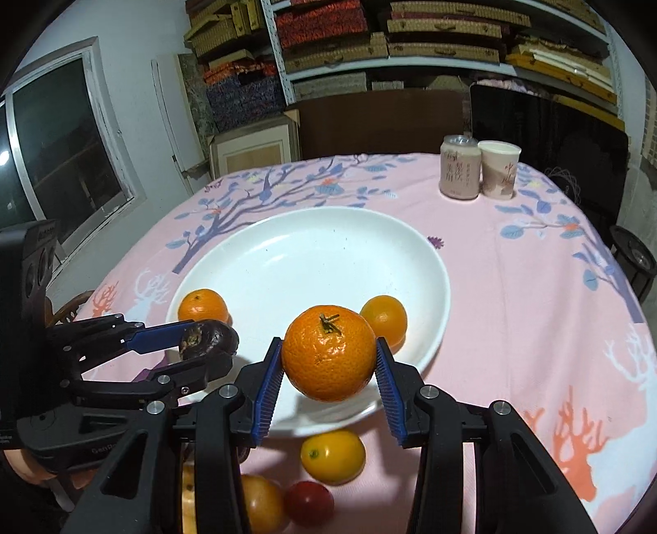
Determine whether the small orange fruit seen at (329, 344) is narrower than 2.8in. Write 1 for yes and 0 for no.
1
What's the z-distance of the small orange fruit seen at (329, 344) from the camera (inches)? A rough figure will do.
~4in.
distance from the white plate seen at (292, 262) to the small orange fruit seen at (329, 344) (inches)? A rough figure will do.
~8in.
